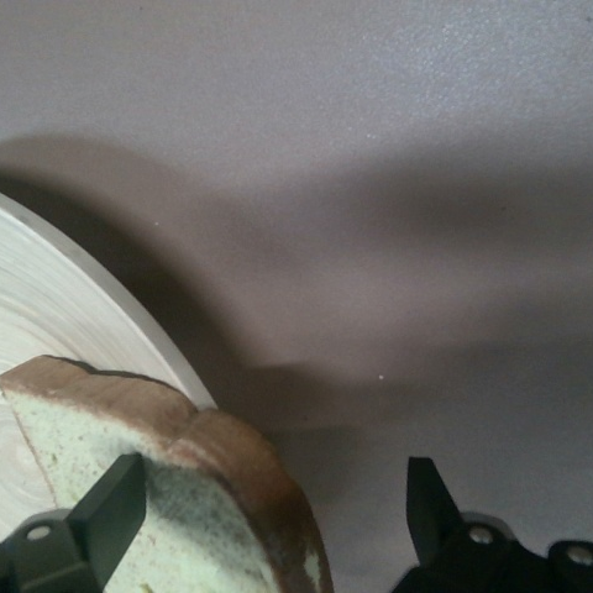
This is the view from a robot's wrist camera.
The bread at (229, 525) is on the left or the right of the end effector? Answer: Left.
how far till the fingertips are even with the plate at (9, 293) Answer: 3.1 centimeters.
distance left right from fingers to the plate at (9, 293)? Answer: 10.9 centimeters left.
